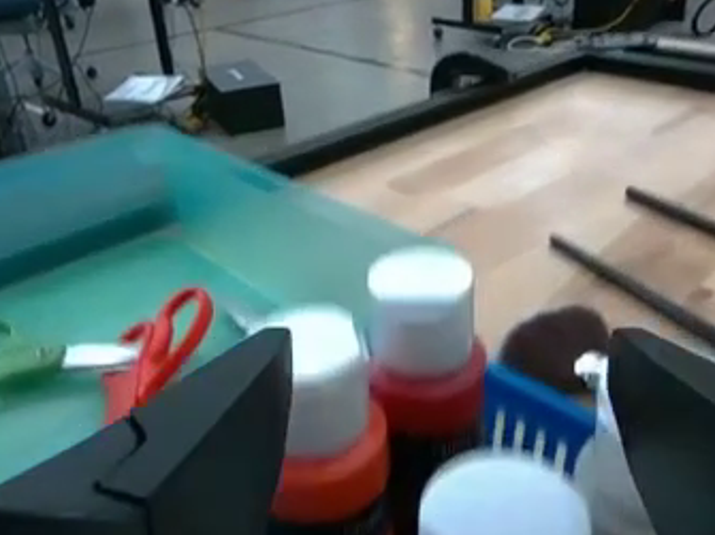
Question: Not the pixel distance, the real one: how far is the point at (x=479, y=288) from the point at (x=566, y=37), in metres? No need to be exact. Number only.
Answer: 4.31

Question: Say how far the point at (x=464, y=256) is from the point at (x=325, y=406). (in metres) No need to be exact. Number only.
Answer: 0.25

Question: Distance from camera to the point at (x=165, y=342): does it exceed 0.1m?
Answer: Yes.

